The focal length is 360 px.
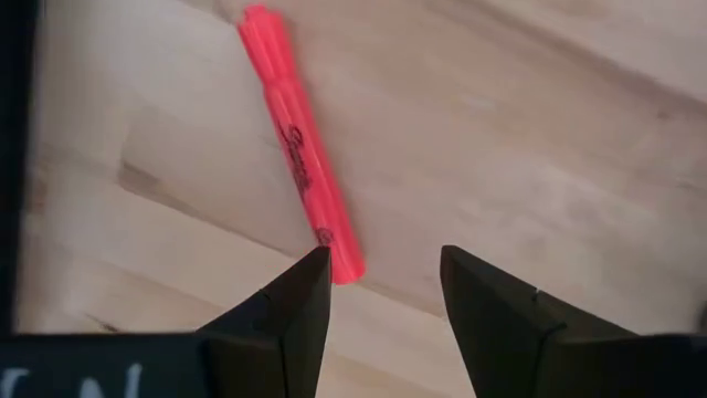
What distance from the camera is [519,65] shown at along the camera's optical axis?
14.6 centimetres

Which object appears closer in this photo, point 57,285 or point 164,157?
point 164,157

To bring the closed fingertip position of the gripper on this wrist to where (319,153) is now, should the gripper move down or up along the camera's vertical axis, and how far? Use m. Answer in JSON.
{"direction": "up", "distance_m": 0.040}

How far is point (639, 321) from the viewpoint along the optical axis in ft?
0.592

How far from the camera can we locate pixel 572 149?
0.155 meters

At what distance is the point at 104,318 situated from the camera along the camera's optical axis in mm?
219

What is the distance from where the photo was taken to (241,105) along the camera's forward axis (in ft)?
0.530

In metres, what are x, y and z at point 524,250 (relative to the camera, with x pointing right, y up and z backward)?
(0.081, -0.023, -0.173)

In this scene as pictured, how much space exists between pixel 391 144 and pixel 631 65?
10.1cm

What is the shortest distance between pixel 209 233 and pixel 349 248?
0.080 metres

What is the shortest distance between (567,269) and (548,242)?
0.018m

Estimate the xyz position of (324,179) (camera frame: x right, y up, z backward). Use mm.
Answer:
(-14, 10, -157)

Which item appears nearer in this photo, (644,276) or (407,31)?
(407,31)

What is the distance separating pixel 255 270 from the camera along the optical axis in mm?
190

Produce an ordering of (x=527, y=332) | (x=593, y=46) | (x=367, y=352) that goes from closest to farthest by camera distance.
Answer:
(x=527, y=332)
(x=593, y=46)
(x=367, y=352)

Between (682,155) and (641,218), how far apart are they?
0.031 m

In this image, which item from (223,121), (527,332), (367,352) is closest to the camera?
(527,332)

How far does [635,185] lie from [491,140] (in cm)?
6.8

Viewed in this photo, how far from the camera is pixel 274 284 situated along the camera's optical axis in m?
0.077

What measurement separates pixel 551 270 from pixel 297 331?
0.500ft

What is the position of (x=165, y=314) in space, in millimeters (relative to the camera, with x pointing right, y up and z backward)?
(-113, -66, -209)

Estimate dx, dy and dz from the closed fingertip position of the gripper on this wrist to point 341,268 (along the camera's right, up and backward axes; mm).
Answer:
(-17, -12, -58)

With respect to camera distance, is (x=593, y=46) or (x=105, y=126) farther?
(x=105, y=126)

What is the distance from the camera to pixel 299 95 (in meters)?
0.149

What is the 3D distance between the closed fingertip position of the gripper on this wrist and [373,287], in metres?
0.082

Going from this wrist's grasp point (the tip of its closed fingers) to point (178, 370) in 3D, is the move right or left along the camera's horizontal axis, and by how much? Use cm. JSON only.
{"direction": "left", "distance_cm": 2.7}

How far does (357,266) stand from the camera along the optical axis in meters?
0.168
